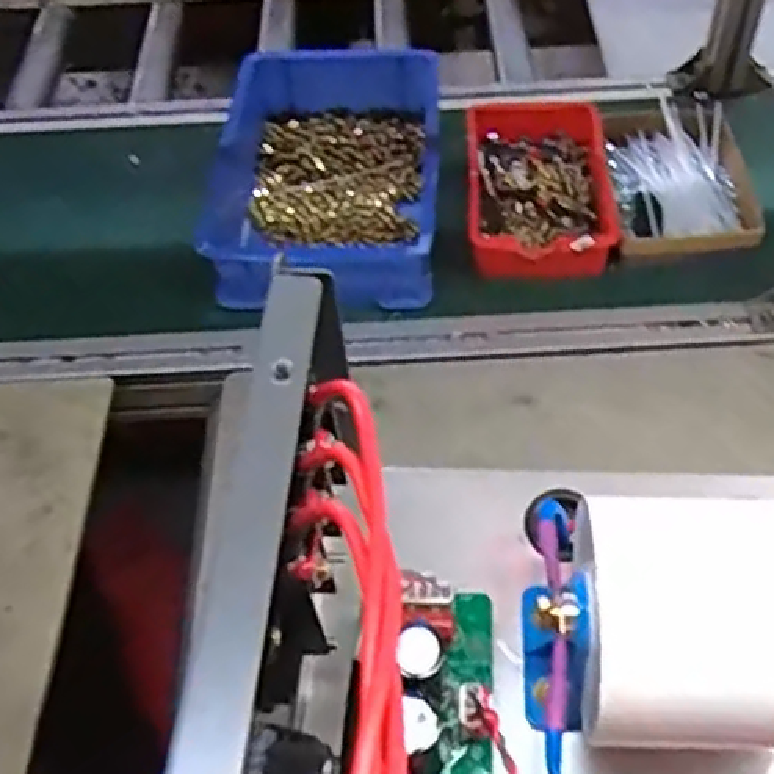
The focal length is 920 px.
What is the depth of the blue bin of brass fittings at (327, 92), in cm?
92.3
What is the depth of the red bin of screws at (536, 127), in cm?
91.6
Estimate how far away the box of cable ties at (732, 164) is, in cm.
92.5
